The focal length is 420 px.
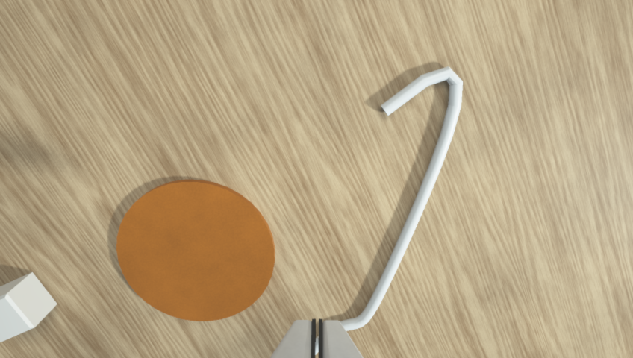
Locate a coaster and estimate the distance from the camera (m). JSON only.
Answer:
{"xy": [195, 250], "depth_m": 0.228}

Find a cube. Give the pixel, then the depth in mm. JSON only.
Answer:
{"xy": [23, 306], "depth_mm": 220}

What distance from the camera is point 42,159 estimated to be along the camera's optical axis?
215mm

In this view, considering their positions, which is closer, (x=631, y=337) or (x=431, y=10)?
(x=431, y=10)

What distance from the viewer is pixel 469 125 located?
212mm

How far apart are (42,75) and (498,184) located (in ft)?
0.776

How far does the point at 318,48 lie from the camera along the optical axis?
0.654 ft

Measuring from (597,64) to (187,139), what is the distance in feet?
0.677

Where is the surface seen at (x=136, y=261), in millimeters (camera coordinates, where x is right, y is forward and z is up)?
(-99, 230, -46)

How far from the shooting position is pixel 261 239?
0.744ft

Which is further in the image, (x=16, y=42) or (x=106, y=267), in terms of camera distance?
(x=106, y=267)

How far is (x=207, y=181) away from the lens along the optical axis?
8.63 inches

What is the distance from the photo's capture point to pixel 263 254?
230mm

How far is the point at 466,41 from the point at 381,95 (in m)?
0.047

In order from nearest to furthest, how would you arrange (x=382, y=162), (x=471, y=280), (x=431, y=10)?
(x=431, y=10) < (x=382, y=162) < (x=471, y=280)

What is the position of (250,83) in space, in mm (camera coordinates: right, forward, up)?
(-32, 204, 47)

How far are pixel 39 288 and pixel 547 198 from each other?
0.286 m

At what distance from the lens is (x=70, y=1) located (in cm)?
19.1

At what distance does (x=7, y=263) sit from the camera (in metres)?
0.234
